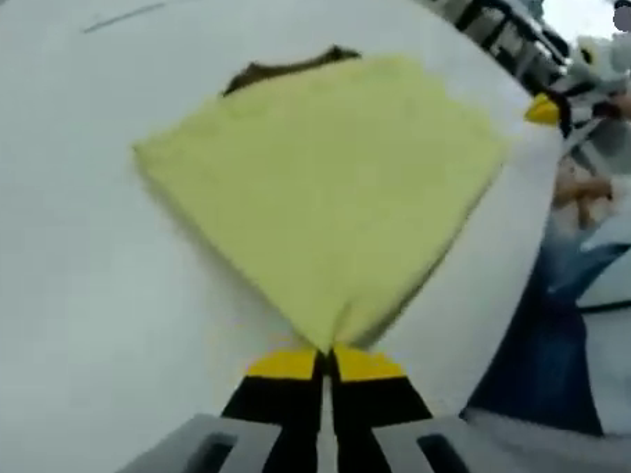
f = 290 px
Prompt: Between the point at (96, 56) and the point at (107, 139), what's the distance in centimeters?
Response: 14.7

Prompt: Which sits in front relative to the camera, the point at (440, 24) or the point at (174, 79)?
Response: point at (174, 79)

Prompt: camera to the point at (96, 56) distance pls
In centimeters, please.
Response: 21.0

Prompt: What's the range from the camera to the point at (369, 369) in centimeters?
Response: 9.5

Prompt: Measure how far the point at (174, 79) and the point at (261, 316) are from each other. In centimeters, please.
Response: 22.3

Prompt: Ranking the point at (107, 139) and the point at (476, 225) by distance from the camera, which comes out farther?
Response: point at (476, 225)

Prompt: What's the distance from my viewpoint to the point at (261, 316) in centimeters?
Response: 16.6

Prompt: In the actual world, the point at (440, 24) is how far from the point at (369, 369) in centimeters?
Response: 72.8

